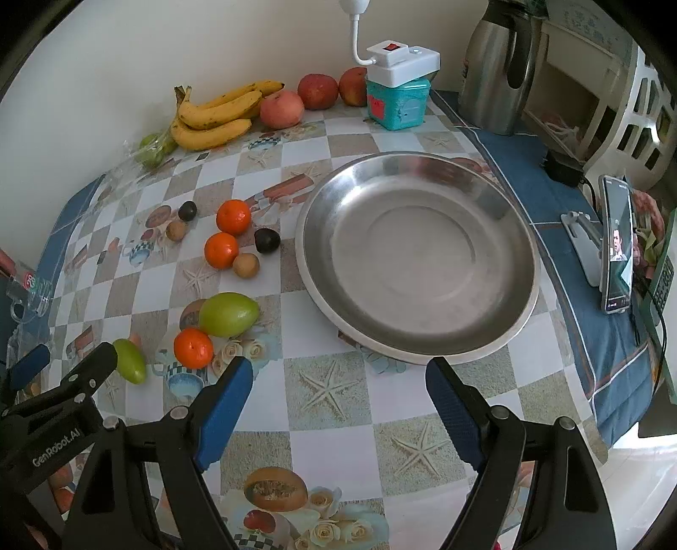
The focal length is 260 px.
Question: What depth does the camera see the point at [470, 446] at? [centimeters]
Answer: Roughly 6.3 centimeters from the viewpoint.

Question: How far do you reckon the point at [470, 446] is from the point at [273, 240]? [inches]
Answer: roughly 9.2 inches

